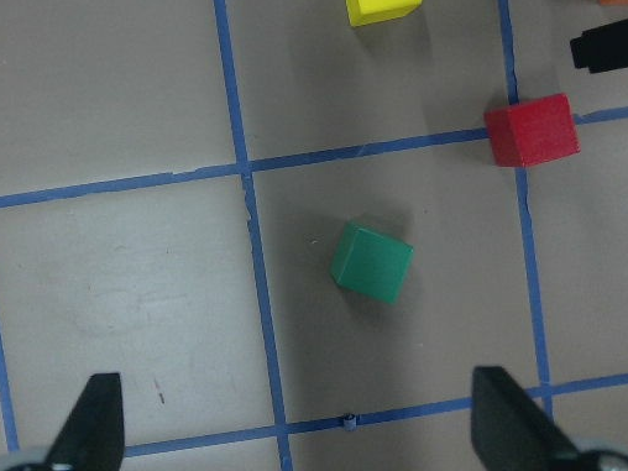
> How far across, left or right, is the red block at 534,131 from the jaws? A rough figure will do. Tell me briefly.
Just about 210 millimetres right.
> What distance is the red block at 534,131 from the camera at? A rough figure will do. Answer in a sentence.
The depth is 450 millimetres.
> in my own camera frame should I move up or down so I'm pointing straight at the red block at 534,131
Tell me briefly.
Direction: up.
